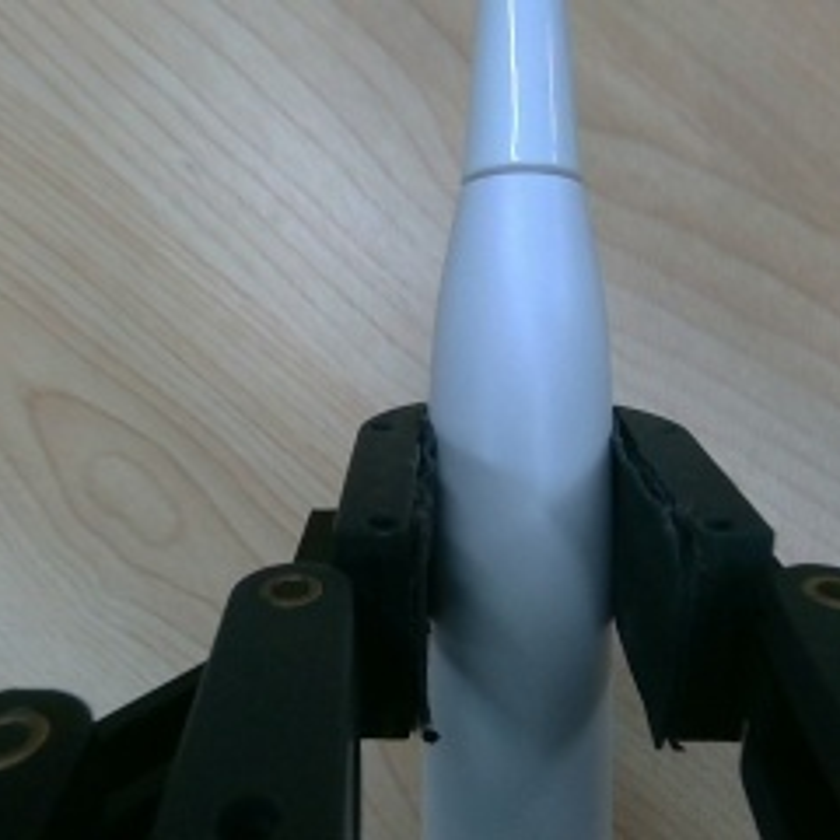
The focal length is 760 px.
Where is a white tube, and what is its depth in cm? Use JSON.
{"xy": [519, 365], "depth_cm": 9.1}
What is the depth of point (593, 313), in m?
0.10
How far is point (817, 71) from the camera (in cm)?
15.6
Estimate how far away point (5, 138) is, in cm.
16.9
